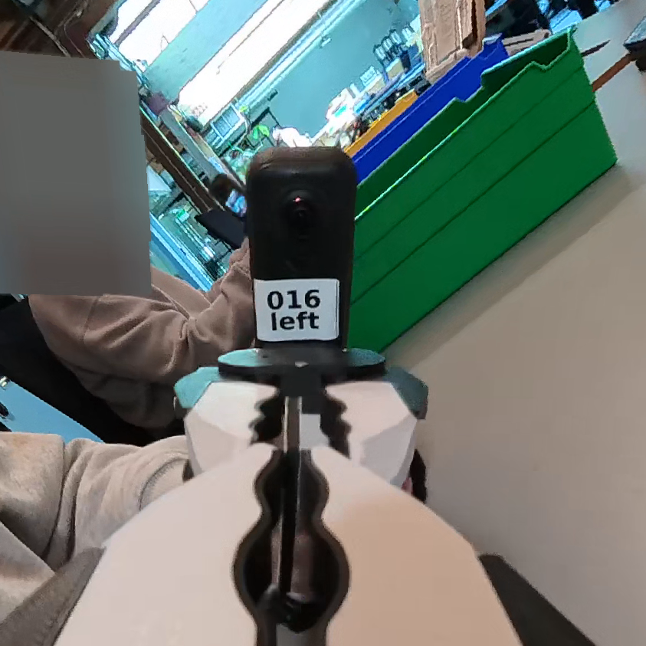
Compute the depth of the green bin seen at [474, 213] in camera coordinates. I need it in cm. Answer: 53.6 centimetres
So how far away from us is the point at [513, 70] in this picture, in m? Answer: 0.650 metres
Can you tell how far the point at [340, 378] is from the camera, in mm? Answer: 253 millimetres
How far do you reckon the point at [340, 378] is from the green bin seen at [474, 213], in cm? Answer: 32.1 centimetres
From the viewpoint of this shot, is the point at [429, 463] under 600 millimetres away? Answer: Yes
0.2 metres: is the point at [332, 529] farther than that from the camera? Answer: No
